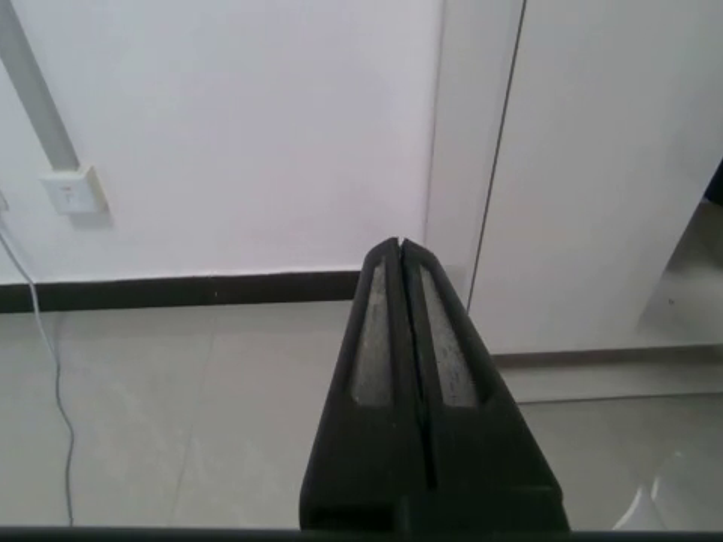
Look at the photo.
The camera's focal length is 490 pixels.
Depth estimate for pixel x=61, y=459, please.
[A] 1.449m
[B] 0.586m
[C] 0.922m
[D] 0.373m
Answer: B
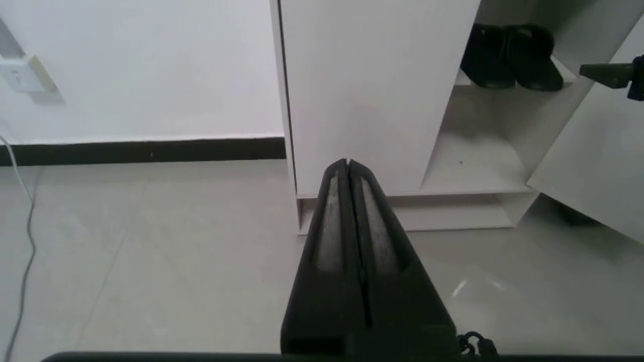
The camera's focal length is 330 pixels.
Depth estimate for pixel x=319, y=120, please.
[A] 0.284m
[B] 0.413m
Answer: B
